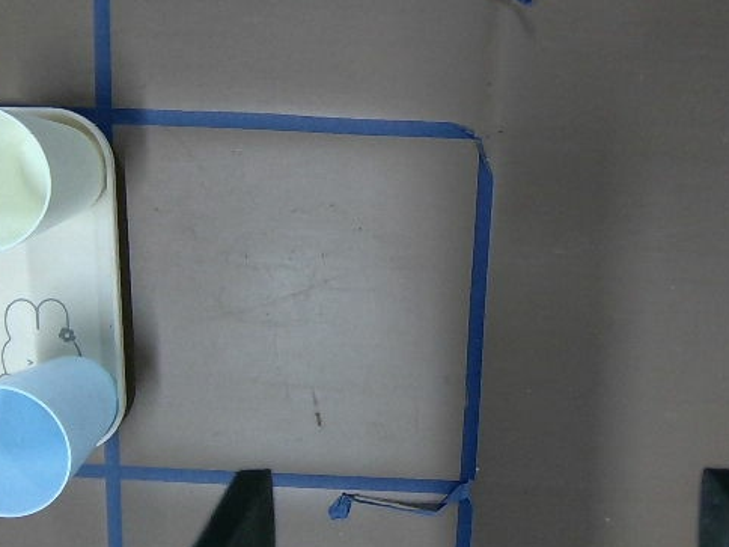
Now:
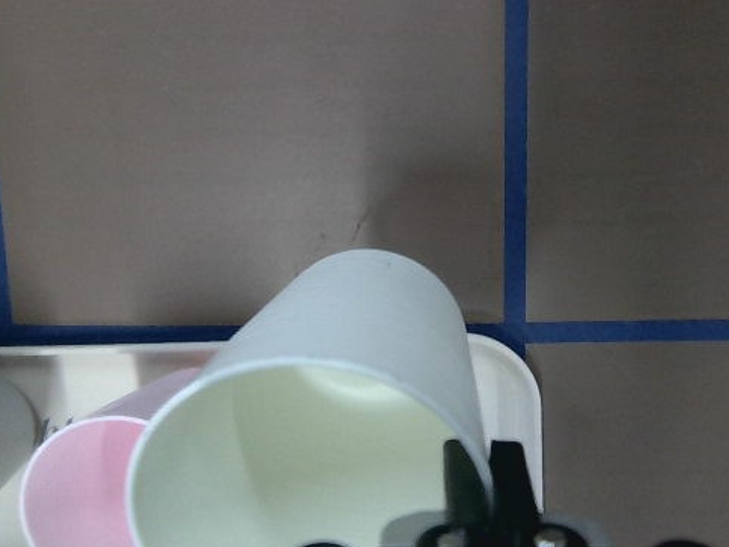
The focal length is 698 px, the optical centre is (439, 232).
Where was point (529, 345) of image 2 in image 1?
[114, 125]
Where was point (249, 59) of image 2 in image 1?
out of view
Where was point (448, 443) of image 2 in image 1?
on the gripper
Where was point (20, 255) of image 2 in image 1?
out of view
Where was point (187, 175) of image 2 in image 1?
out of view
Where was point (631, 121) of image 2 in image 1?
out of view
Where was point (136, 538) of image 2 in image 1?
out of view
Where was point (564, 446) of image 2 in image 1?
[142, 205]
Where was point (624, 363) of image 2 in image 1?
[184, 143]
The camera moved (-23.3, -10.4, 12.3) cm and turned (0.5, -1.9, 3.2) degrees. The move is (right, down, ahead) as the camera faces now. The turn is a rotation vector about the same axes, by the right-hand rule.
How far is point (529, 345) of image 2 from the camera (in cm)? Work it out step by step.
Match in image 1: (114, 125)
Lens distortion: small
Corrected for the turn = (114, 125) rotated by (-0.5, 1.9, -3.2) degrees = (137, 150)
Parallax in x = 137 - 529 = -392 px
Pixels from centre = 137 - 439 = -302 px
Depth = (focal length * move right - pixels from centre * move ahead) / parallax = (698 * (-23.3) - (-302) * 12.3) / (-392) = (-16263.4 - (-3714.6)) / (-392) = -12548.8 / (-392) = 32.0 cm
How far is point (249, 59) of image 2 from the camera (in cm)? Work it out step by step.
Match in image 1: out of view, so can't triangulate
Estimated depth: about 30.5 cm
